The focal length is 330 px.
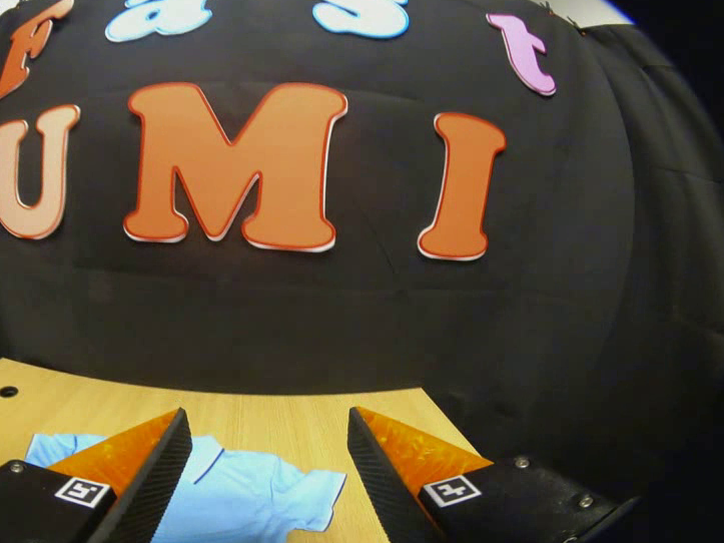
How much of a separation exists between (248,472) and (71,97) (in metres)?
0.80

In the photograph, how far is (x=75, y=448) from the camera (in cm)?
26.9

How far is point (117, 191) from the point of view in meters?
0.40

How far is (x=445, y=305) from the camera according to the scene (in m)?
0.63

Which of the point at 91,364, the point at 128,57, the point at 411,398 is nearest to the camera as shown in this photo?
the point at 128,57

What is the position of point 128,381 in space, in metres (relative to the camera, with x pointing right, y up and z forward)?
(-0.467, -0.270, 0.500)

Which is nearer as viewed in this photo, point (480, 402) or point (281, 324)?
point (281, 324)

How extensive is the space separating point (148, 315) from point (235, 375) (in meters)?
0.22

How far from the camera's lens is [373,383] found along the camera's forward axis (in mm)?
661

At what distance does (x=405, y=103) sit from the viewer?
0.51 metres

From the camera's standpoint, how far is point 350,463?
0.44 m

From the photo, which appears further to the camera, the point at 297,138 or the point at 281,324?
the point at 281,324

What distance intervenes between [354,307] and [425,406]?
12.16 inches

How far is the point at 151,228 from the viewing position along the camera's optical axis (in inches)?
17.02

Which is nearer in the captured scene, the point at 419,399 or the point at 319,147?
the point at 319,147

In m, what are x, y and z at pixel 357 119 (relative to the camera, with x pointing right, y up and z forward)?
(0.010, 0.287, 0.489)

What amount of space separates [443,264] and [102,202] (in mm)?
629

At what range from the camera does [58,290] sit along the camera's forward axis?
0.40 meters

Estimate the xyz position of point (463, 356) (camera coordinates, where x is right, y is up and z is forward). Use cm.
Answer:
(24.5, -21.4, 70.0)

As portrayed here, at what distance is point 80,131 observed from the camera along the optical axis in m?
0.34

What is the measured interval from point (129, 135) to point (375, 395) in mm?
757

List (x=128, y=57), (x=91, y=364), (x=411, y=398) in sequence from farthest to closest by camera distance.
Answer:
(x=411, y=398) > (x=91, y=364) > (x=128, y=57)

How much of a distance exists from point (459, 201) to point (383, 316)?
11.09 inches
